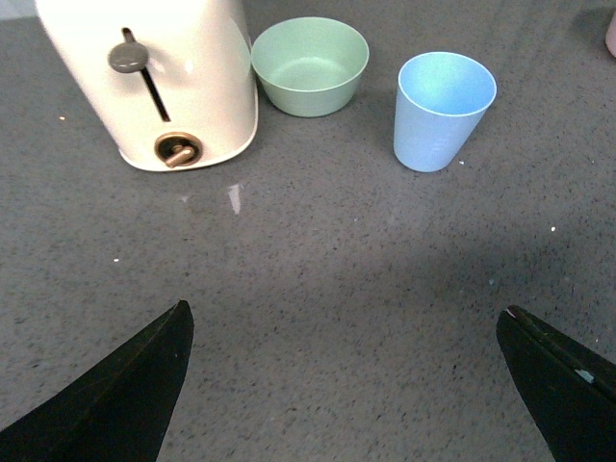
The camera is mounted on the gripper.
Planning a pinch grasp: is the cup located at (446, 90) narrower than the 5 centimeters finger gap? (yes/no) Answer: No.
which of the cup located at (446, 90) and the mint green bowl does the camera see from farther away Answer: The mint green bowl is deeper.
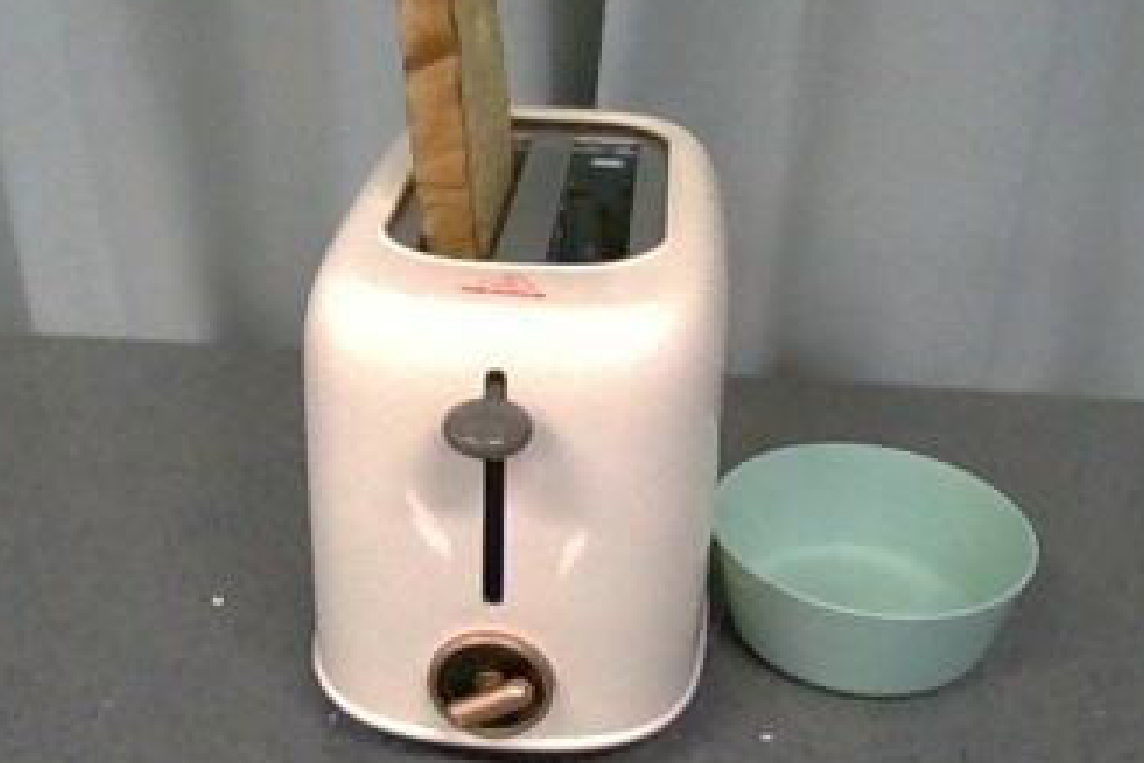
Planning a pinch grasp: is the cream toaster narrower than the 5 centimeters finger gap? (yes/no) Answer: No.
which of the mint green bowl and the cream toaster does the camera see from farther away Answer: The mint green bowl is deeper.
